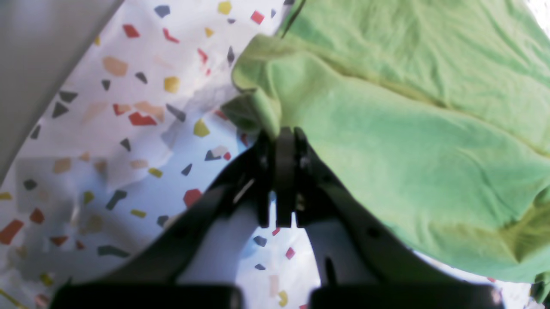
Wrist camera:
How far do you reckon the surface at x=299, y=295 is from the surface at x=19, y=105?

~23.4 centimetres

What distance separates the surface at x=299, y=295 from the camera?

~18.6 centimetres

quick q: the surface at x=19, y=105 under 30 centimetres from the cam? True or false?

true

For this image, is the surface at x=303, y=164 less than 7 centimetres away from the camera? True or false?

false

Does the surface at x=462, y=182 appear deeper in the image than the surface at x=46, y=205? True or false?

true

